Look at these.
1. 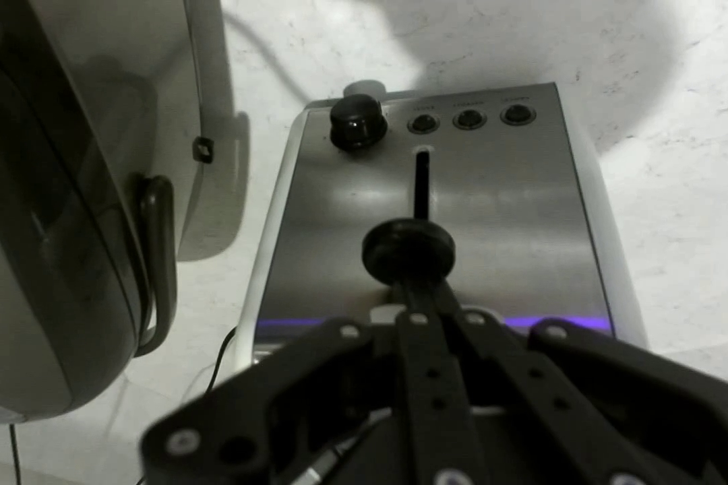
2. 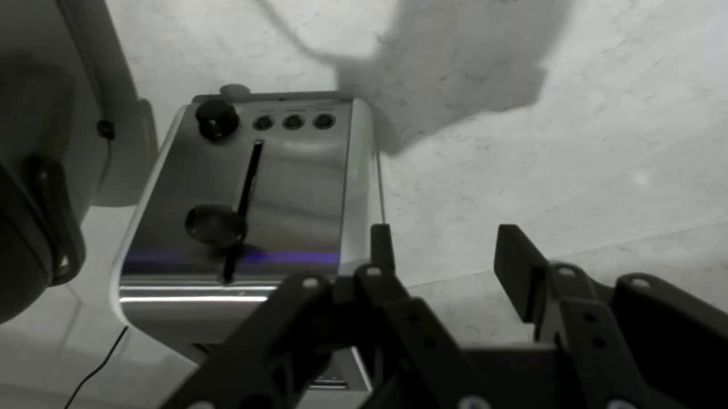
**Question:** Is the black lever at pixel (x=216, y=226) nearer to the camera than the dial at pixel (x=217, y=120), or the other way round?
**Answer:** The black lever is the nearer one.

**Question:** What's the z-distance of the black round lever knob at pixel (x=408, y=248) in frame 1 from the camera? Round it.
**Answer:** Approximately 16 centimeters.

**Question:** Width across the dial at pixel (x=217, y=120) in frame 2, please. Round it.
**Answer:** That'd be about 3 centimeters.

